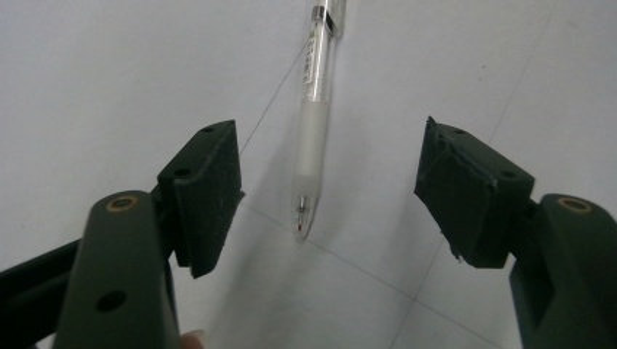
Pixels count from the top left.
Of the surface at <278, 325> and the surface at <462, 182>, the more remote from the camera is the surface at <278, 325>.
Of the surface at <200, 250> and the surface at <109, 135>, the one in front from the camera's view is the surface at <200, 250>.
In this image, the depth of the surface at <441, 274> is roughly 13.0 cm.
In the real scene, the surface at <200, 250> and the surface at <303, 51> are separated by 9.9 cm, point to point.
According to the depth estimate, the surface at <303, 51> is 14.1 cm from the camera.
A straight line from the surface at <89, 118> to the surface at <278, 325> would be 12.0 cm long.
